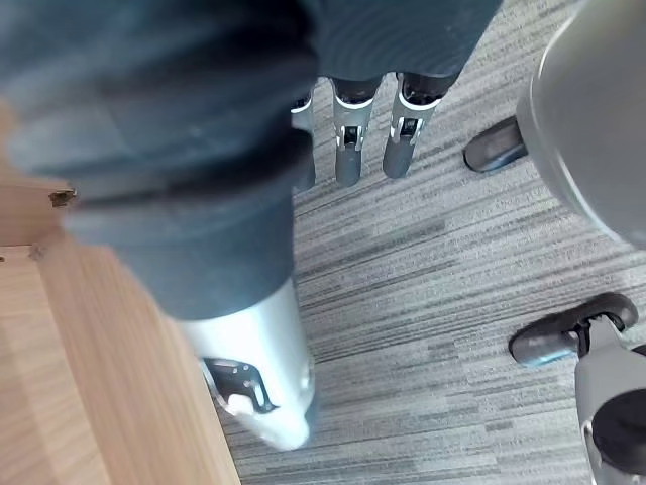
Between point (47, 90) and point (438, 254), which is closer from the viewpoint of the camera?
point (47, 90)

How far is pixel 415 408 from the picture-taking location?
599mm

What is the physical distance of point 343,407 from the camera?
25.42 inches

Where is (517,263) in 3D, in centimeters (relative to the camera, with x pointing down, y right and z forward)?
(1.5, 34.8, 52.2)

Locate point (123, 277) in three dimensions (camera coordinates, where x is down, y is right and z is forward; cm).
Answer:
(5.4, -44.8, 72.1)

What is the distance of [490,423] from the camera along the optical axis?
0.559 meters

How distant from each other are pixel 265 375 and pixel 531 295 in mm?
597

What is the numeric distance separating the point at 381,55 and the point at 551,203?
56.6 centimetres

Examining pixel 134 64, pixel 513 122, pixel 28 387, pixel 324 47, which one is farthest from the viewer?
pixel 28 387

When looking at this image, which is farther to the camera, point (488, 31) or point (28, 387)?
point (28, 387)

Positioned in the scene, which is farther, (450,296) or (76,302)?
(76,302)

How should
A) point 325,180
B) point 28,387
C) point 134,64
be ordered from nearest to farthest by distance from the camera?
1. point 134,64
2. point 325,180
3. point 28,387

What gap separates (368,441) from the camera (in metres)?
0.635

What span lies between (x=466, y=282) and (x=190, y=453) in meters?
0.716

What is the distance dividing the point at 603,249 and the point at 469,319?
23.0 centimetres

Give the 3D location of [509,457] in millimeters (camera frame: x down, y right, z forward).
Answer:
(370, 357, 554)

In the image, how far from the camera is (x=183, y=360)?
0.701 m

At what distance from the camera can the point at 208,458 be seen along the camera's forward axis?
703 mm

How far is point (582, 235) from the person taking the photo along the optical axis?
49.0cm

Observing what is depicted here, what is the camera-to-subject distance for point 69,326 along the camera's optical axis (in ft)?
2.590

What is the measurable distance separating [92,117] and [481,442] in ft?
2.386

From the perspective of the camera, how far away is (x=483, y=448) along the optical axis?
0.566 m

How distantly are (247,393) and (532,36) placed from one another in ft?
2.216
